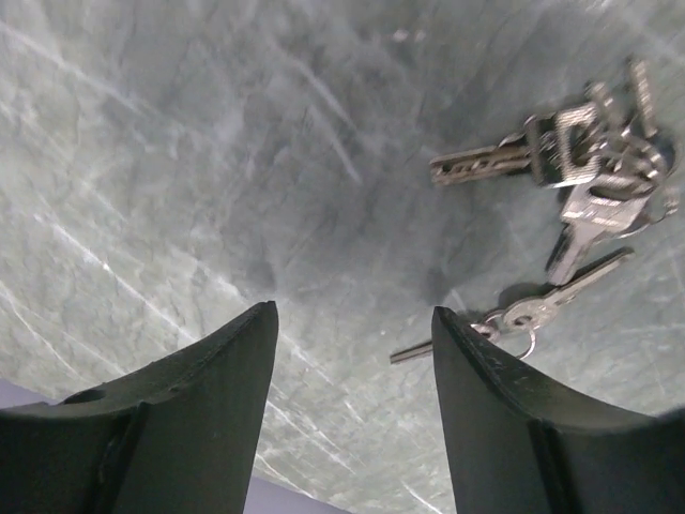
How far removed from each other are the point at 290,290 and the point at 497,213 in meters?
0.074

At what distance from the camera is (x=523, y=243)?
13.3 centimetres

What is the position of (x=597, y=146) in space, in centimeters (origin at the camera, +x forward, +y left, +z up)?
(10.8, -6.2, 2.7)

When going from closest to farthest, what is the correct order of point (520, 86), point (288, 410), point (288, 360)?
point (520, 86), point (288, 360), point (288, 410)

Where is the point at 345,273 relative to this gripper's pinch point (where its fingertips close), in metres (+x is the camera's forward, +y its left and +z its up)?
(0.003, 0.003, 0.013)

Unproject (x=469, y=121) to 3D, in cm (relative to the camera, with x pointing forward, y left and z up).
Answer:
(11.0, -3.1, 3.3)

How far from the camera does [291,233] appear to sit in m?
0.144

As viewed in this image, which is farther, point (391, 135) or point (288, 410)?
point (288, 410)

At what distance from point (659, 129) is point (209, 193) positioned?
0.119m

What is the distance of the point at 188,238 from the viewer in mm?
151

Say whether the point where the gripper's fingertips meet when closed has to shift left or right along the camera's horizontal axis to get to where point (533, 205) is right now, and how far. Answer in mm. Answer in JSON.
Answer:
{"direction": "right", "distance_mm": 48}

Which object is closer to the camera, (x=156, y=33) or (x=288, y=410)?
(x=156, y=33)

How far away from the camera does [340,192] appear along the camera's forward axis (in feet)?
0.426

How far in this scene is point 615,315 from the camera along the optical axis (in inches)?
5.78

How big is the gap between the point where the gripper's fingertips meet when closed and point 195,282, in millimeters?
59

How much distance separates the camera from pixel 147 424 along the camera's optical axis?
0.065 m

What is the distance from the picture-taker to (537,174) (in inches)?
4.43

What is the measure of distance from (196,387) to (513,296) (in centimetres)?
10.5

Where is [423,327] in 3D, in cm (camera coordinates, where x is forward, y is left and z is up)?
(16.5, -2.9, -2.5)

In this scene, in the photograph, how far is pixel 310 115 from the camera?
11.5 centimetres

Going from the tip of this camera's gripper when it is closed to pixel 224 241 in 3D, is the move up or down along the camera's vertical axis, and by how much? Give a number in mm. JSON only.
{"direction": "up", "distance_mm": 23}

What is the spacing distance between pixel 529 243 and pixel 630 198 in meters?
0.029

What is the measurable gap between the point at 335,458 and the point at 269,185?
17.9 centimetres

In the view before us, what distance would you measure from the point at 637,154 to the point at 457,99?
47 millimetres

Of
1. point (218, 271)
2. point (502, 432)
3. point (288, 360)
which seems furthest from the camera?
point (288, 360)

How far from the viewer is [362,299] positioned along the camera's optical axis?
0.159 metres

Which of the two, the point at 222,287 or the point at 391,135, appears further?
the point at 222,287
